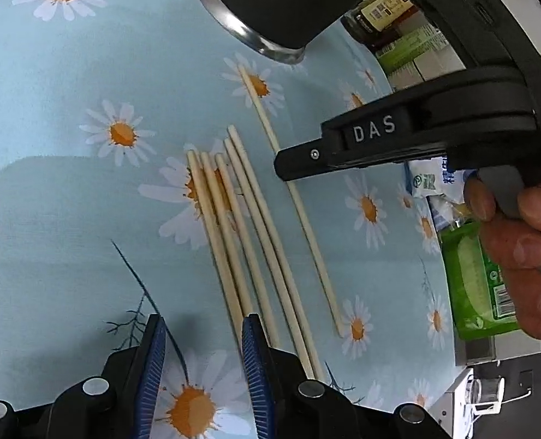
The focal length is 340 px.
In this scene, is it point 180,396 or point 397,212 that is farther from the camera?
point 397,212

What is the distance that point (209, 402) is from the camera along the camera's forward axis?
5.15 inches

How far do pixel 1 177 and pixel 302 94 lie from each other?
8.97 inches

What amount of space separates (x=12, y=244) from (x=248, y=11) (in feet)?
0.751

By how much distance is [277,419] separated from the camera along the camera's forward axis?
0.231 ft

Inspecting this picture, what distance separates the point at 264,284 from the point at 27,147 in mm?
132

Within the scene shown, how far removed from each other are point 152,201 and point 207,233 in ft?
0.100

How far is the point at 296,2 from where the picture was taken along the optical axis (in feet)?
0.710

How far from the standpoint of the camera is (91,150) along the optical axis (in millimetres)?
131

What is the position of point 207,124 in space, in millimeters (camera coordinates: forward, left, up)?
(183, 34, 54)

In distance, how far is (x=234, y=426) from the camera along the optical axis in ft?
0.443

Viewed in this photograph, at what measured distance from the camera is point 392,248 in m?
0.285

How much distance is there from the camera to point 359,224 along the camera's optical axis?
0.258 meters

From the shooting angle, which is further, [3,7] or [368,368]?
[368,368]

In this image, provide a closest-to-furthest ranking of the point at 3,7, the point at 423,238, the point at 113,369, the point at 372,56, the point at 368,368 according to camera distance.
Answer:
1. the point at 113,369
2. the point at 3,7
3. the point at 368,368
4. the point at 423,238
5. the point at 372,56

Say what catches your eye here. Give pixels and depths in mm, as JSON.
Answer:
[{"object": "green packet", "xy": [471, 275], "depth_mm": 350}, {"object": "daisy-print tablecloth", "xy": [41, 150], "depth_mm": 115}]

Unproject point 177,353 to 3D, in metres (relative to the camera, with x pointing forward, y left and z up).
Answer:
(0.129, 0.037, -0.056)

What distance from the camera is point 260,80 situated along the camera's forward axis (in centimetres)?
23.4
